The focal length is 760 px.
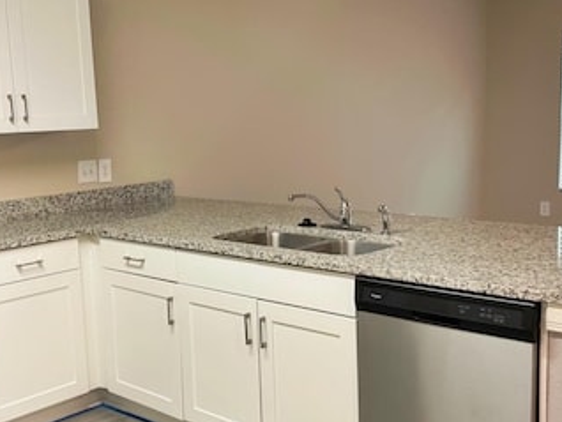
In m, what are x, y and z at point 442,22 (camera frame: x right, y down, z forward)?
(1.34, -1.58, 6.52)

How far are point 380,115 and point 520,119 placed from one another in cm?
177

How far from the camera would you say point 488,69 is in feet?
23.4

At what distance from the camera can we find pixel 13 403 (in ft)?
10.3

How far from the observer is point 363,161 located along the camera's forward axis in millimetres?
5783

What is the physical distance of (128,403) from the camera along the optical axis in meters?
3.50

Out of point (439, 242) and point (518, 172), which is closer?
point (439, 242)

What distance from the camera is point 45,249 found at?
3.22 metres

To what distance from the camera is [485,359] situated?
2.17 metres

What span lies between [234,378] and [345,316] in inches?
25.5

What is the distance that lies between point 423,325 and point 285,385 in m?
0.67

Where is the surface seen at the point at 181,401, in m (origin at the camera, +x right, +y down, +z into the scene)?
(-0.42, 0.80, 3.16)

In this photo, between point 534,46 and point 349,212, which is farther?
point 534,46

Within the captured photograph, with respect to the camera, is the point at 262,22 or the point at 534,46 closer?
the point at 262,22

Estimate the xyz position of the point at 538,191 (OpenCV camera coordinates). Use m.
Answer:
(2.29, -0.17, 7.02)

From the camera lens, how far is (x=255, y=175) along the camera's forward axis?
4.87m

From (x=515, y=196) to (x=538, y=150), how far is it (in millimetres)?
464

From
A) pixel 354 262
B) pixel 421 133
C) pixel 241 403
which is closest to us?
pixel 354 262

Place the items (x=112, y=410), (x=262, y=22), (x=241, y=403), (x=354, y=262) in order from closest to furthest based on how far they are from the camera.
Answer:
(x=354, y=262) < (x=241, y=403) < (x=112, y=410) < (x=262, y=22)

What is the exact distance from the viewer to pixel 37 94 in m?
3.36

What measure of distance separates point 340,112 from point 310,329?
314 centimetres

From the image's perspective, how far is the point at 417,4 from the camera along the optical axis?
245 inches

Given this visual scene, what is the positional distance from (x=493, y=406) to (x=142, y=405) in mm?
1753
